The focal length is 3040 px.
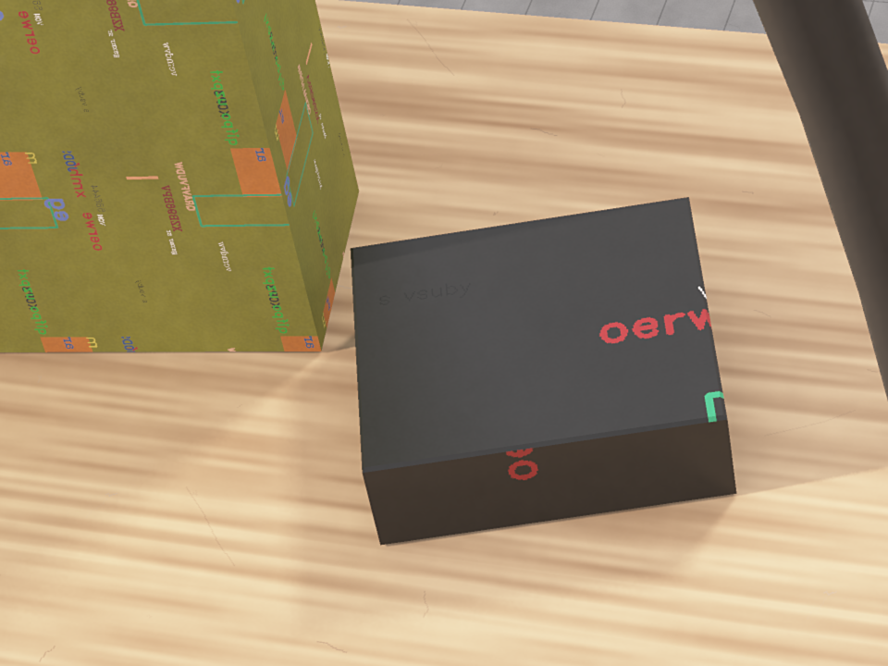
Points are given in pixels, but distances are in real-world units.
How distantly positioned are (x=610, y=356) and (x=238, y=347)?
0.10 meters

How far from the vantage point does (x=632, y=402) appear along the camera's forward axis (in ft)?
2.20

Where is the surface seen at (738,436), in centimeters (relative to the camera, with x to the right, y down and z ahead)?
(6.7, 2.4, 69.4)

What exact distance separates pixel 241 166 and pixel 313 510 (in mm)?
80

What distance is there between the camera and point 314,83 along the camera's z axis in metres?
0.73

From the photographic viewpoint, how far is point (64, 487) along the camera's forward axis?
0.71 meters

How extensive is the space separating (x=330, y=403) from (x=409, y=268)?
3.8cm

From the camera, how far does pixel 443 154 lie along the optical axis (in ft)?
2.56

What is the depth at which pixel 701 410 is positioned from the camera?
666 millimetres

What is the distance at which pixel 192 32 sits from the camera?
26.21 inches

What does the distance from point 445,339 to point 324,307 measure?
0.05m

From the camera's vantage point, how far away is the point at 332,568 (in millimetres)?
685

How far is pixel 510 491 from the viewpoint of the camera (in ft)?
2.22

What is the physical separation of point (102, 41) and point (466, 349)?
107 mm

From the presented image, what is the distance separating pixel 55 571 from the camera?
69.7 cm

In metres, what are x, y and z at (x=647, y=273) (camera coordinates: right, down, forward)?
(0.047, -0.014, 0.699)

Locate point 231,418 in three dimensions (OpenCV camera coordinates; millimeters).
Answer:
(-50, 20, 723)

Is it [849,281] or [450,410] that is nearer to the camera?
[450,410]

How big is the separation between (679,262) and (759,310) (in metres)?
0.03
